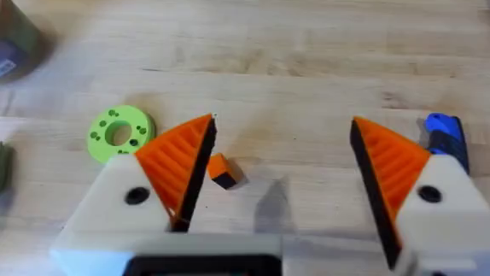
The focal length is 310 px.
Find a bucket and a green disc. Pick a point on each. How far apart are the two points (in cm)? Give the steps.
Bucket: pixel (20, 36), depth ≈ 45.8 cm
Green disc: pixel (121, 116), depth ≈ 44.2 cm
Offset across the image ≈ 19.5 cm
Depth offset = 45.8 - 44.2 = 1.6 cm
Distance = √(offset across the image² + depth offset²) = √(19.5² + 1.6²) = 19.6 cm
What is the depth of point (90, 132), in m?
0.44
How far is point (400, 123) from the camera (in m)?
0.44
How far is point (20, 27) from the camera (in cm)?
45.6
